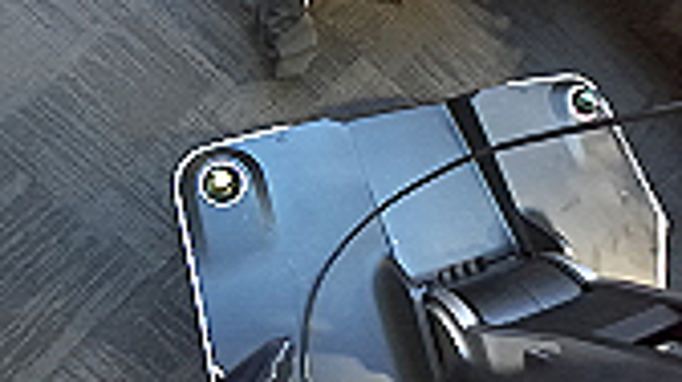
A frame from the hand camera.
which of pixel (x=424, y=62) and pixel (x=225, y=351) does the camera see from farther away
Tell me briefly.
The more distant is pixel (x=424, y=62).
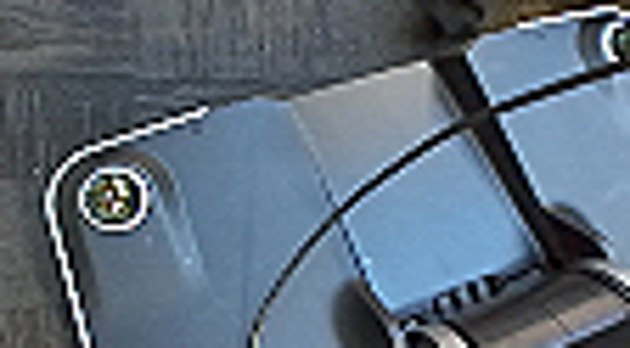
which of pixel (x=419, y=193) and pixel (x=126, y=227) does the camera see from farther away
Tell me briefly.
The more distant is pixel (x=419, y=193).
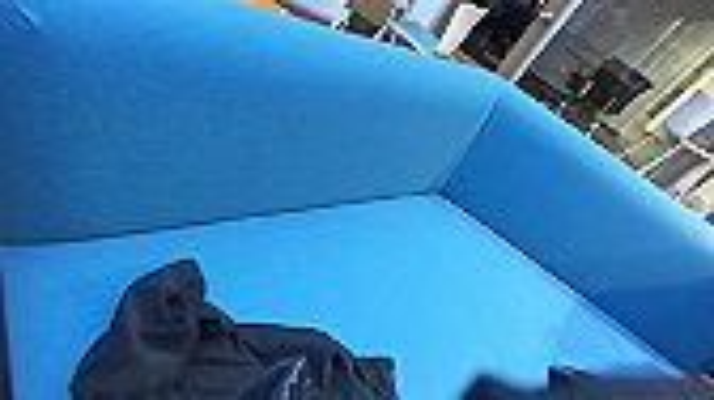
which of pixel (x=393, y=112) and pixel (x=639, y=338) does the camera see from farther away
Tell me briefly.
The more distant is pixel (x=639, y=338).
